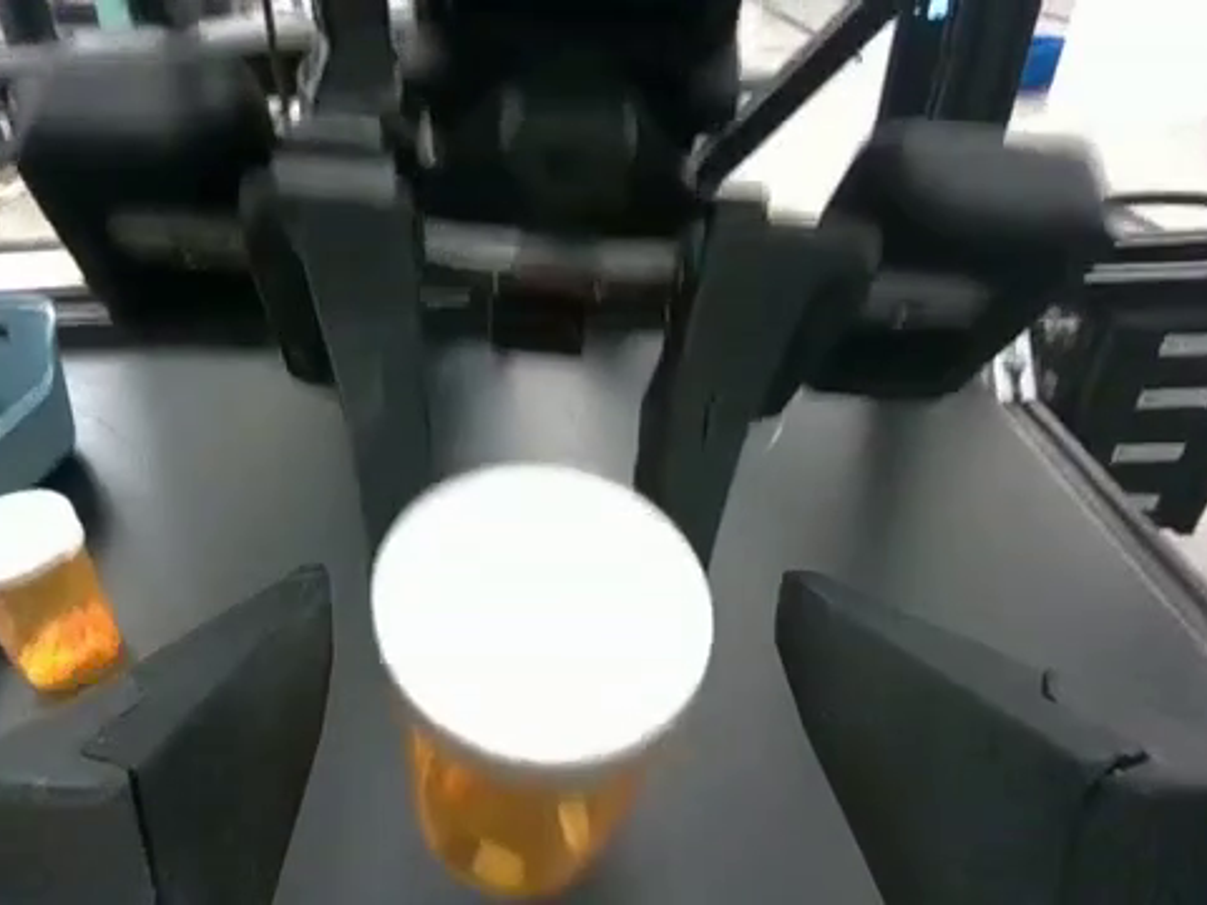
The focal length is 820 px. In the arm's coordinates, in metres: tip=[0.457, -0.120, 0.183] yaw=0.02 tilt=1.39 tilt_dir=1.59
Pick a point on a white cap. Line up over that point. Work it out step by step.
White cap: pixel (544, 619)
Going straight down, the gripper lands at: (562, 601)
Error right in the picture ≈ -0.003 m
Error up in the picture ≈ -0.006 m
Picture right, in the arm's axes = (cos(yaw), sin(yaw)) = (cos(0.02), sin(0.02)) = (1.000, 0.020)
Picture up, in the arm's axes = (-sin(yaw), cos(yaw)) = (-0.020, 1.000)
Move = error right * picture right + error up * picture up = -0.003 * (1.000, 0.020) + (-0.006) * (-0.020, 1.000) = (-0.003, -0.006) m
New position = tip + move = (0.457, -0.120) + (-0.003, -0.006) = (0.454, -0.126) m
Distance to move = sqrt((-0.003)^2 + (-0.006)^2) = 0.007 m
Lined up before moving (within 0.02 m)? 0.007 < 0.02, so yes
